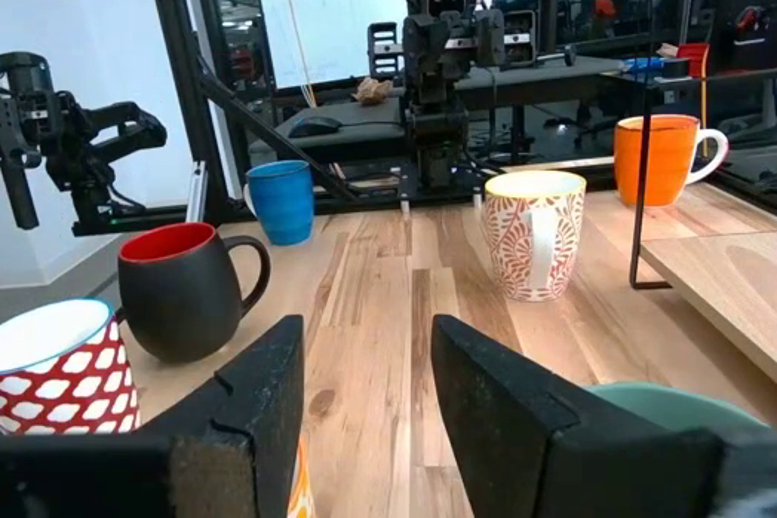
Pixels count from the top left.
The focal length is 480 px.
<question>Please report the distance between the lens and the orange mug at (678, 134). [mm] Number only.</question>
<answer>563</answer>
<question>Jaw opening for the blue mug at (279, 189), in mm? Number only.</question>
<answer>93</answer>
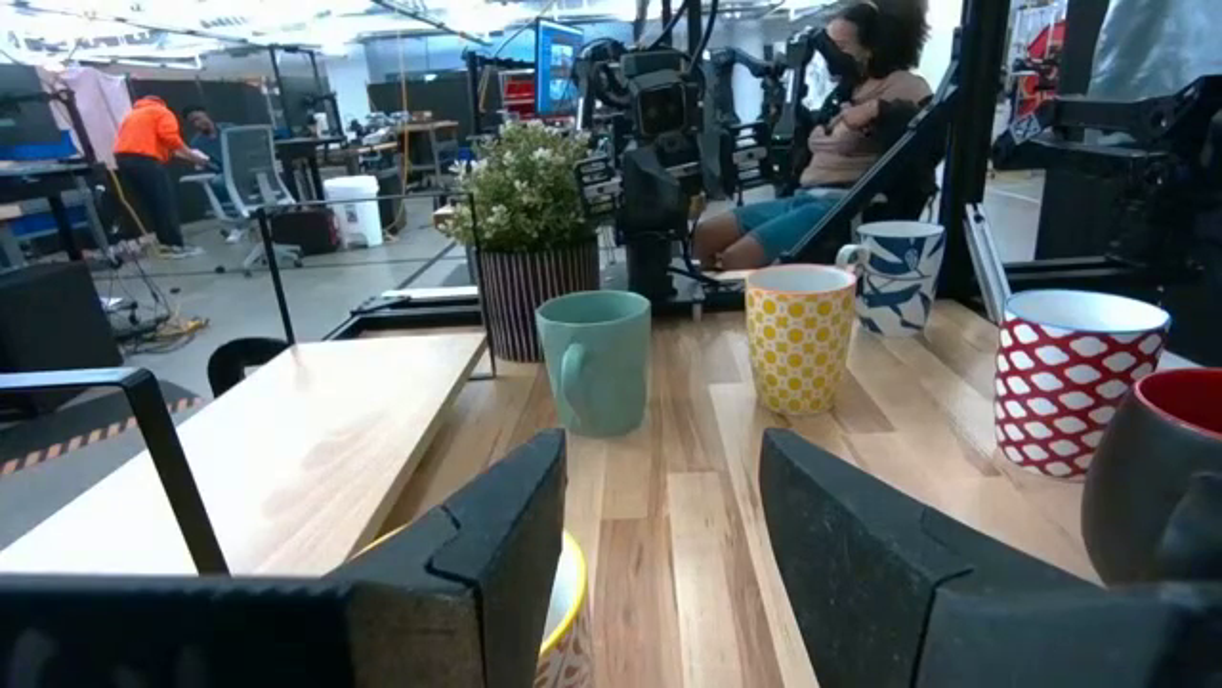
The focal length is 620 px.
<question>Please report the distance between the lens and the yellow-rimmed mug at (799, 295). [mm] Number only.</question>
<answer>458</answer>
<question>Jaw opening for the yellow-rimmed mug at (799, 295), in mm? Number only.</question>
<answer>75</answer>
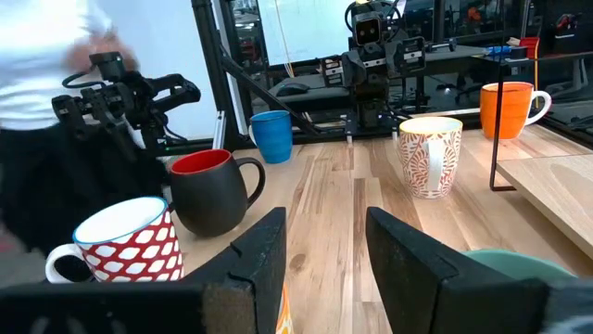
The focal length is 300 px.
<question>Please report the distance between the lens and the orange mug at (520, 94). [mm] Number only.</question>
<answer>563</answer>
